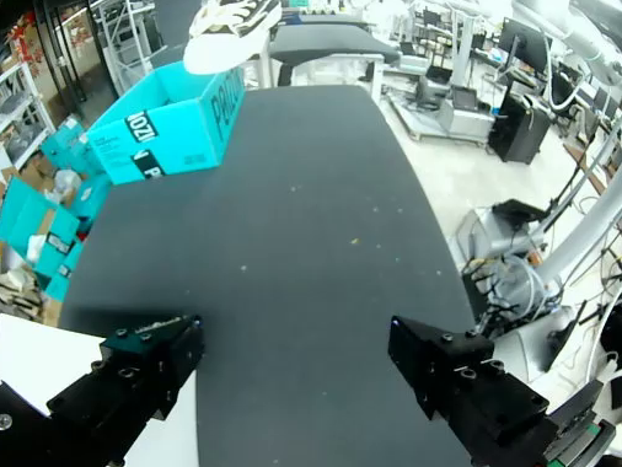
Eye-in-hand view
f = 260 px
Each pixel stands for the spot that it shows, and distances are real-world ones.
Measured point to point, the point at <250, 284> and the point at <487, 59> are 259 centimeters apart.
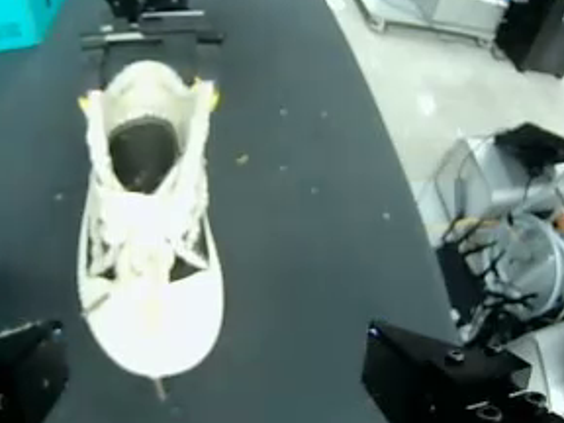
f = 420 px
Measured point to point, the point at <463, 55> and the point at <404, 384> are 225 centimeters apart.
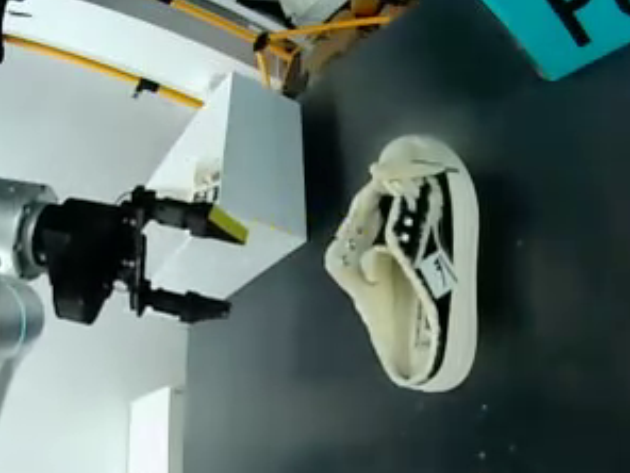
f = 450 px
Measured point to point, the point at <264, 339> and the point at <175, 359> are 119 centimeters apart.
